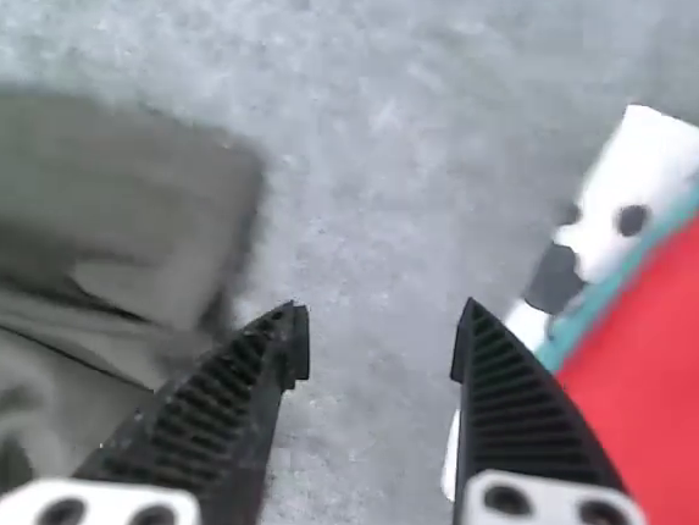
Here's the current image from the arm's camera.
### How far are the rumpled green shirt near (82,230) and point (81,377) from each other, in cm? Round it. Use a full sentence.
Going straight from the rumpled green shirt near (82,230) to point (81,377) covers 5 cm.

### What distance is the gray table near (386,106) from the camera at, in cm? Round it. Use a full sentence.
The gray table near (386,106) sits 16 cm from the camera.

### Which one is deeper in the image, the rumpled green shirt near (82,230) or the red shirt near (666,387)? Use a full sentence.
From the camera's viewpoint, the farther of the red shirt near (666,387) and the rumpled green shirt near (82,230) is the rumpled green shirt.

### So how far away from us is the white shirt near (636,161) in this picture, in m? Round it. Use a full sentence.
The distance from the camera to the white shirt near (636,161) is 0.16 m.

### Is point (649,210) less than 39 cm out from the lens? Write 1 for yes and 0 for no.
1

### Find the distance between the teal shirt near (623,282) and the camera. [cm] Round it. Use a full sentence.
In camera coordinates, the teal shirt near (623,282) has a depth of 15 cm.

